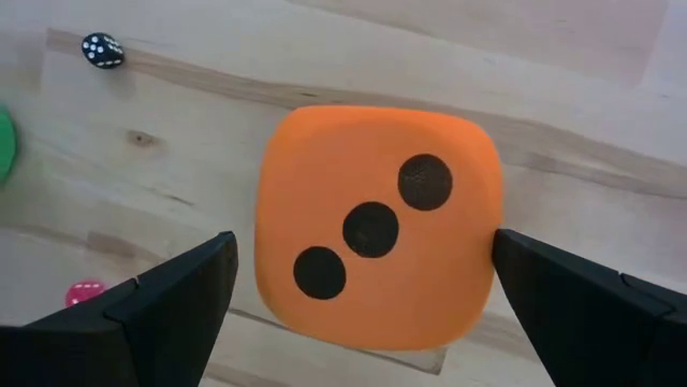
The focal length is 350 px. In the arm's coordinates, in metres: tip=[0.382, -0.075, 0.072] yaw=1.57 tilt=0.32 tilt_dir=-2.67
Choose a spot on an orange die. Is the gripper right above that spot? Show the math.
Orange die: at (380, 214)
Where the gripper would land: (376, 249)
Gap right in the picture: about 0.001 m
Gap up in the picture: about 0.011 m
Picture right, in the arm's axes = (cos(yaw), sin(yaw)) = (cos(1.57), sin(1.57)) = (0.001, 1.000)
Picture up, in the arm's axes = (-sin(yaw), cos(yaw)) = (-1.000, 0.001)
Move = gap right * picture right + gap up * picture up = 0.001 * (0.001, 1.000) + 0.011 * (-1.000, 0.001) = (-0.011, 0.001) m
Goal = tip + move = (0.382, -0.075) + (-0.011, 0.001) = (0.371, -0.074) m
Distance to move = sqrt((-0.011)^2 + 0.001^2) = 0.011 m
Lined up (within 0.02 m)? 0.011 < 0.02, so yes
